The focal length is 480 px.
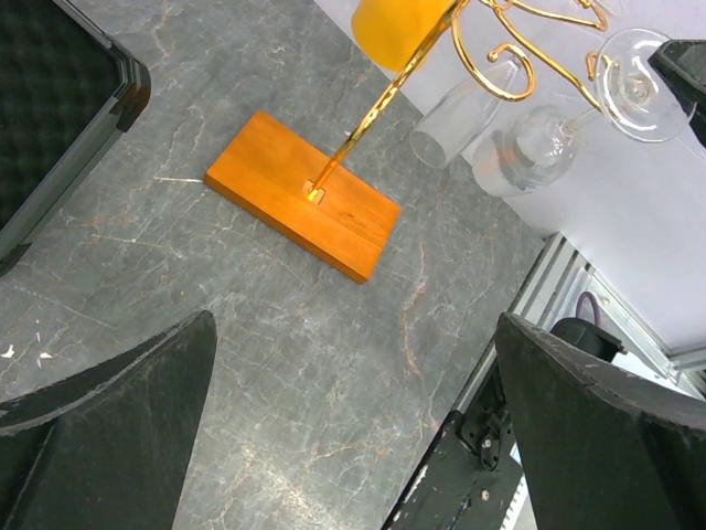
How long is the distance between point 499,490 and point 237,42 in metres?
0.636

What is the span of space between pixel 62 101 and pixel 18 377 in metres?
0.218

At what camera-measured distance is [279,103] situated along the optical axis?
2.016 feet

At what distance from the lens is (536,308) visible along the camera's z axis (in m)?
0.681

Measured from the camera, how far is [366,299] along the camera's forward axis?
557 mm

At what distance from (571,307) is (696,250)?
0.615ft

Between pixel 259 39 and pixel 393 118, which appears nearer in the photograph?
pixel 259 39

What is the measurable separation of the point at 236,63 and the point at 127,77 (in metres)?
0.313

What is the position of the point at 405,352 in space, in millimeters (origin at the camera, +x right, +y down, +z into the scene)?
(61, 102, 553)

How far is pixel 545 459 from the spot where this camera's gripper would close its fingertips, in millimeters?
65

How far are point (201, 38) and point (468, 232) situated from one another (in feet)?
1.428

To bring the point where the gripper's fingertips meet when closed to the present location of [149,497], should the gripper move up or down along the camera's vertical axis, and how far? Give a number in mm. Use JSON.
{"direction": "down", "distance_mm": 31}

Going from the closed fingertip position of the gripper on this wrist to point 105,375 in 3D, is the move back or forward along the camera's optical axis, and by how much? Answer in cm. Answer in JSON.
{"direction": "back", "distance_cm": 5.4}

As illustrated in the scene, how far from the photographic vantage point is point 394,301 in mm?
574

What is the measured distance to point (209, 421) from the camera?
43.2cm

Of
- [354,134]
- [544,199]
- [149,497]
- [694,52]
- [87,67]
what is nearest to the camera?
[149,497]

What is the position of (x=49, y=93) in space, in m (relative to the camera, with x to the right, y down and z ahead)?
(-0.214, -0.121, 0.337)

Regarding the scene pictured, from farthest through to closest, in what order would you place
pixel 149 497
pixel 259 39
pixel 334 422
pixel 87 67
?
pixel 259 39 → pixel 334 422 → pixel 87 67 → pixel 149 497

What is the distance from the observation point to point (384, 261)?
592 millimetres

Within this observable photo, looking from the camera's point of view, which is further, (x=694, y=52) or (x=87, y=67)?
(x=87, y=67)

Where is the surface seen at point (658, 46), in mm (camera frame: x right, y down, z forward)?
(178, -127, 272)

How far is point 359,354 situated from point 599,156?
1.476ft

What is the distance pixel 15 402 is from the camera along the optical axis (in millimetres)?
84

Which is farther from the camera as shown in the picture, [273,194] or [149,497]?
[273,194]

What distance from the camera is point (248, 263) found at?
0.508 meters

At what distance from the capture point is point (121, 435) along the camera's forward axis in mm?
91

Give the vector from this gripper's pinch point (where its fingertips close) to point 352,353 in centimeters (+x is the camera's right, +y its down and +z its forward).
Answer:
(-0.2, 7.8, 37.3)
